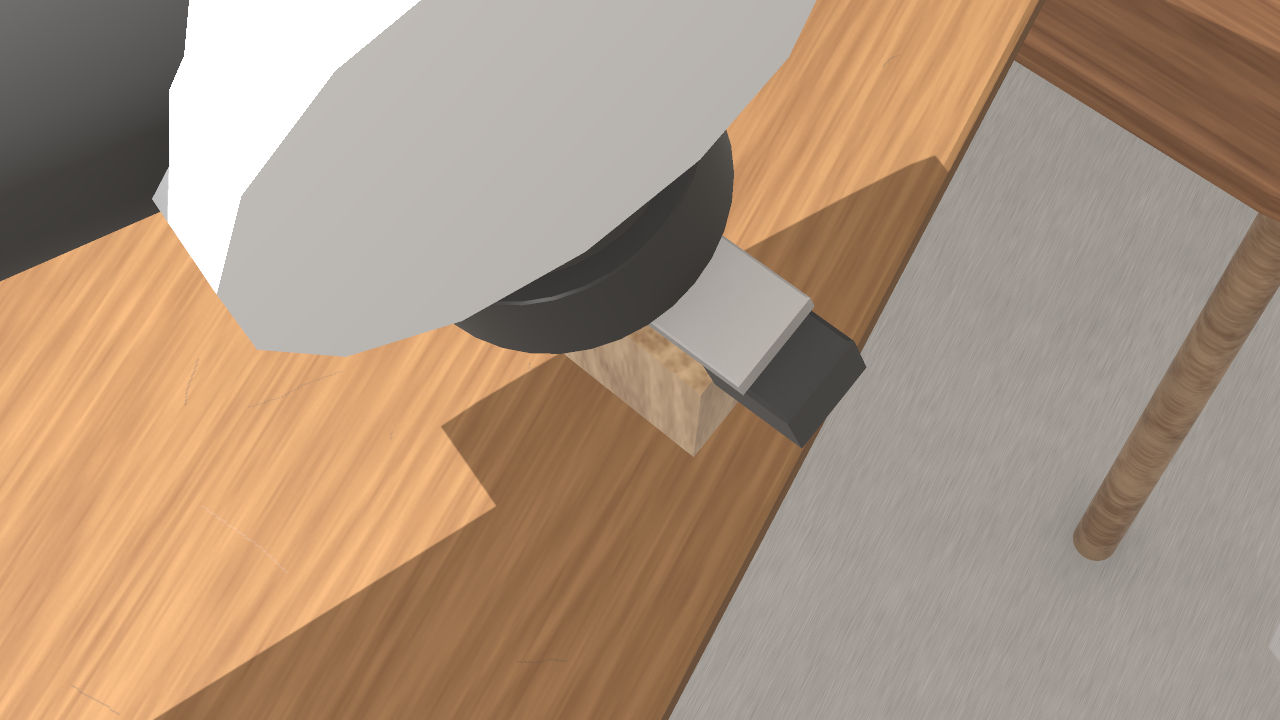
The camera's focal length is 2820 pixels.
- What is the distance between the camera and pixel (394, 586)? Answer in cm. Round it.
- About 73 centimeters.
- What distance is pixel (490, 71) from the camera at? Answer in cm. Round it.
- About 37 centimeters.
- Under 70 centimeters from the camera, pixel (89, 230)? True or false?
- True.
